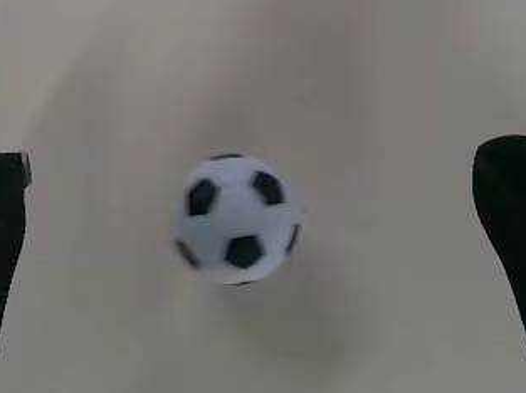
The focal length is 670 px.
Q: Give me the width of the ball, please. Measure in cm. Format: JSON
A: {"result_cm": 2.1}
